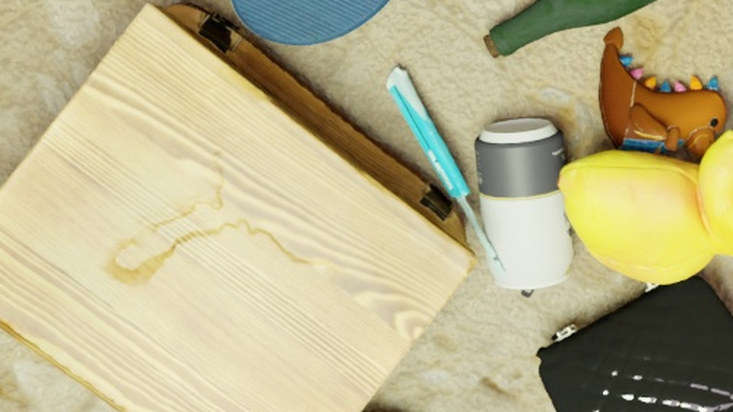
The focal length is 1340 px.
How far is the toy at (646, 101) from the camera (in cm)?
96.6
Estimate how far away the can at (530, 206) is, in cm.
97.3
